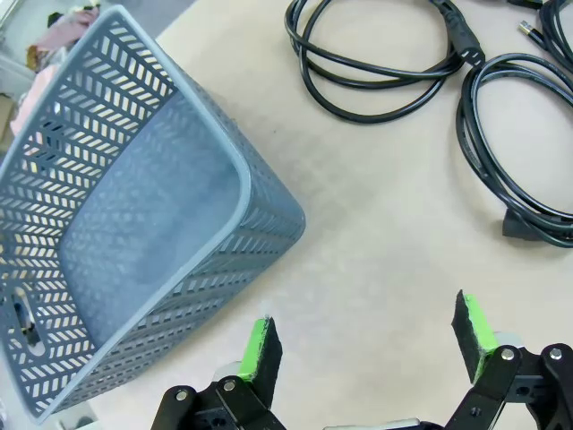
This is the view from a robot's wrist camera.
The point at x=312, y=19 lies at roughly 261 mm from the camera.
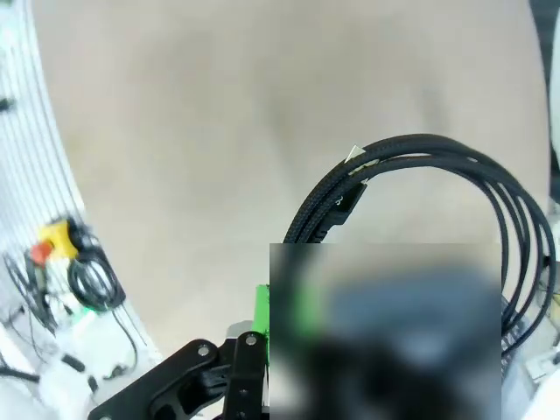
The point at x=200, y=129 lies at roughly 318 mm from the camera.
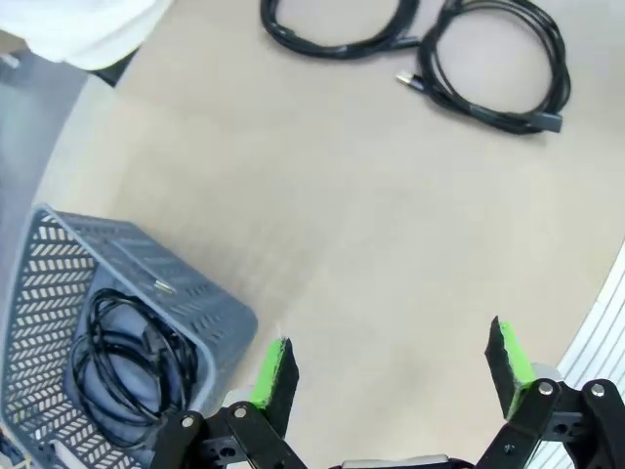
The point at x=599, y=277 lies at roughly 284 mm from the camera.
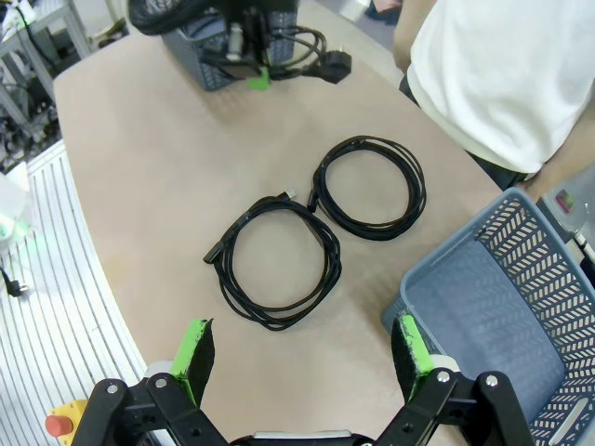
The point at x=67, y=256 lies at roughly 586 mm from the camera.
